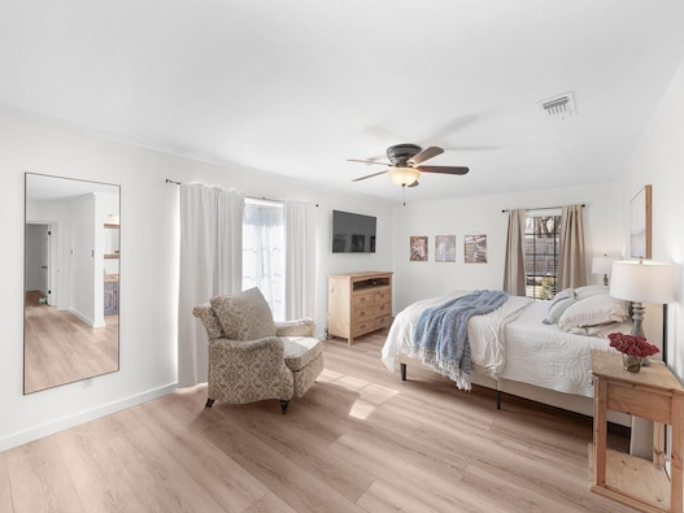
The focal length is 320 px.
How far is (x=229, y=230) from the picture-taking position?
3.68m

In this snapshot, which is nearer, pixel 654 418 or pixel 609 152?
pixel 654 418

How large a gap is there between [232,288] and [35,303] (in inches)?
60.7

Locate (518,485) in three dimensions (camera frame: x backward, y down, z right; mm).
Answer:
(-1827, 1366, 1066)

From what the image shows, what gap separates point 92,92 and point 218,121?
28.8 inches

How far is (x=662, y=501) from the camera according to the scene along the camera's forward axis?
62.9 inches

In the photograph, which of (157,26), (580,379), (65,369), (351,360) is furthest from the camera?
(351,360)

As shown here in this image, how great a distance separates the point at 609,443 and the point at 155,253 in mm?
4129

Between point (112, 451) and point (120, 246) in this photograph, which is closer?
point (112, 451)

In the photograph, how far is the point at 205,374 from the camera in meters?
3.50

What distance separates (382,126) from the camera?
8.02ft

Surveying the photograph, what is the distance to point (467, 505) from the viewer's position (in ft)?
5.60

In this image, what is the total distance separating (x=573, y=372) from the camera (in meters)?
2.29

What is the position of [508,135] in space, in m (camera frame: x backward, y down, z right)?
(-2.57, -1.03, 1.43)

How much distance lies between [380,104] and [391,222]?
4457 millimetres

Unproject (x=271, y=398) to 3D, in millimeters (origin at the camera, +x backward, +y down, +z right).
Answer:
(-2778, 1197, -573)

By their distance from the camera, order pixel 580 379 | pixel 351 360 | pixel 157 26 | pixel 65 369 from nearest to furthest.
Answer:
pixel 157 26 < pixel 580 379 < pixel 65 369 < pixel 351 360

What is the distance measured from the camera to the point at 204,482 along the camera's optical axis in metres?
2.01

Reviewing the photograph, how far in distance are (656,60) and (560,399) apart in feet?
7.77

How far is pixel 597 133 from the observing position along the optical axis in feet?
8.06

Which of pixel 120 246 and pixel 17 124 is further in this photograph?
pixel 120 246

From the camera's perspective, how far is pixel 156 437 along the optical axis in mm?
2521

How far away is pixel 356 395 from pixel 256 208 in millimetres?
2524
